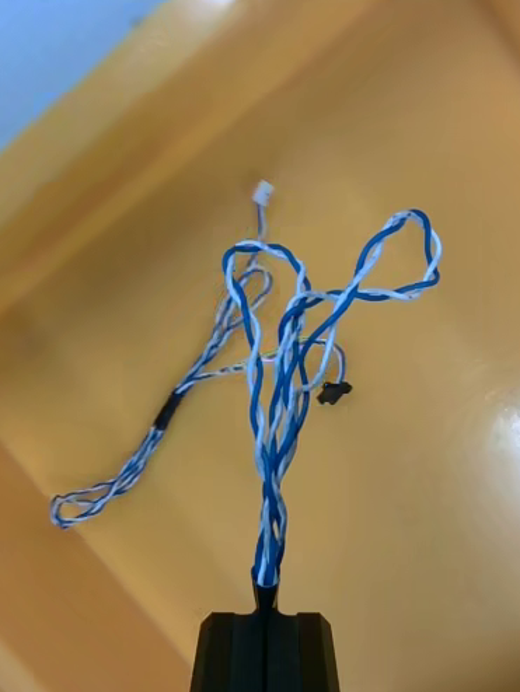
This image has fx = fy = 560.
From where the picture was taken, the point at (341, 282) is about 22 cm away.
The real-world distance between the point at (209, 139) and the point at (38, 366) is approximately 12 cm.
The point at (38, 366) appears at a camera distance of 24 cm.
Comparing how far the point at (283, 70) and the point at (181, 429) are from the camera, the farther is the point at (181, 429).
